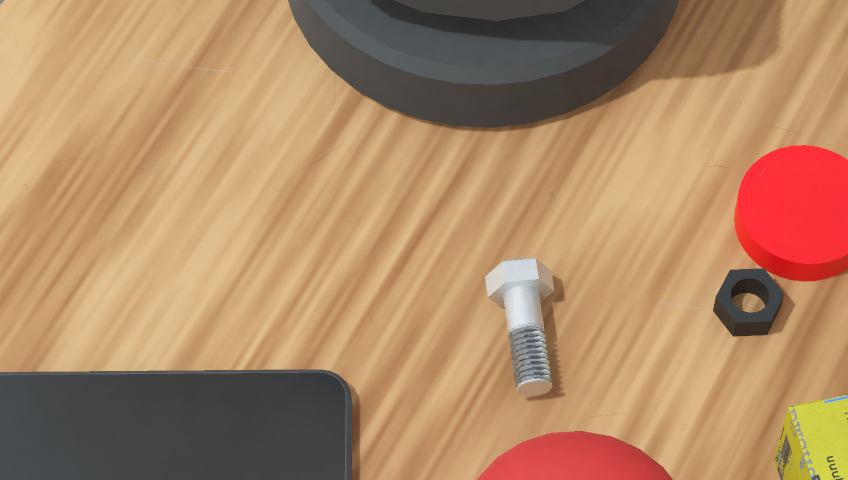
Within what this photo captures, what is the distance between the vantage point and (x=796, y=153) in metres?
0.858

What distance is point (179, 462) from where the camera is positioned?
81.0cm

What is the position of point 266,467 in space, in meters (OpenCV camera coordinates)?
(-0.049, 0.071, 0.809)

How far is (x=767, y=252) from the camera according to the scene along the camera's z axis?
84.1 cm

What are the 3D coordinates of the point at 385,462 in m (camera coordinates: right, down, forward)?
(-0.012, 0.070, 0.819)

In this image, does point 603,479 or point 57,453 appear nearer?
point 603,479

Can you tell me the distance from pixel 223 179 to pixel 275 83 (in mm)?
41

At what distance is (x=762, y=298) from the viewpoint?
0.845 meters

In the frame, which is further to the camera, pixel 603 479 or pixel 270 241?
pixel 270 241

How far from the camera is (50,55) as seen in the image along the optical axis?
0.893m

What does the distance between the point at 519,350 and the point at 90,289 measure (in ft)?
0.469

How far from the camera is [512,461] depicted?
755mm

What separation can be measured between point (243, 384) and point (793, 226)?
18.6cm

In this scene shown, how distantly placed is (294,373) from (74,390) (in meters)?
0.070

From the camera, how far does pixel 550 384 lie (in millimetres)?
819

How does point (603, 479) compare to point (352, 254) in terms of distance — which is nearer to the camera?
point (603, 479)

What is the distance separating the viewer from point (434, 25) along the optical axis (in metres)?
0.856
